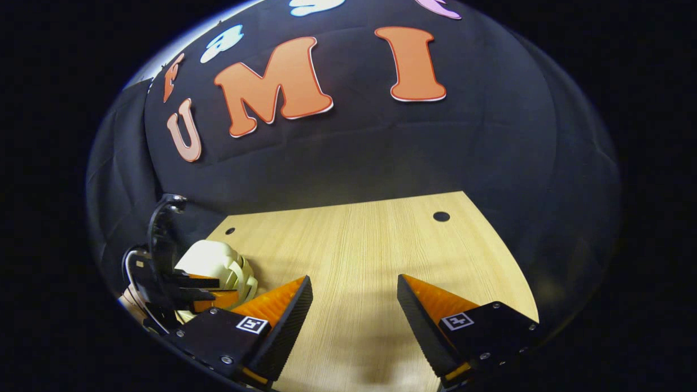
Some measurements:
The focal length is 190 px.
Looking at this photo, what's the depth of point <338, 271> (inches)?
about 16.6 in
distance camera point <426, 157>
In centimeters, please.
about 53.2 cm
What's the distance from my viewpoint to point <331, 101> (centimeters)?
about 43.7 cm
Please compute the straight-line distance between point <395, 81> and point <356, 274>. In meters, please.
about 0.581 m
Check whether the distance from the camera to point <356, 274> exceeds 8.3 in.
yes
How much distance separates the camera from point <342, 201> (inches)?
about 26.4 in
